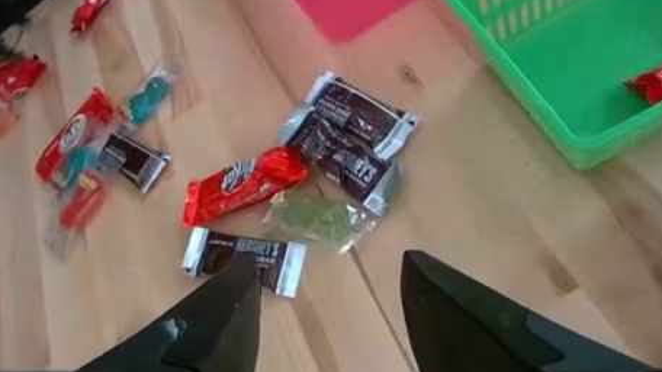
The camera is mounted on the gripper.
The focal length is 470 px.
Query: If the red candy near 257,178 and the dark wrapper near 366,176 were packed in a box in reverse order from how the photo shows them, which side would the red candy near 257,178 be on, right or left?
a: right
b: left
Result: a
Query: Which direction, right or left as seen in the image, should the red candy near 257,178 be nudged to get it farther from the dark wrapper?
a: right
b: left
Result: b
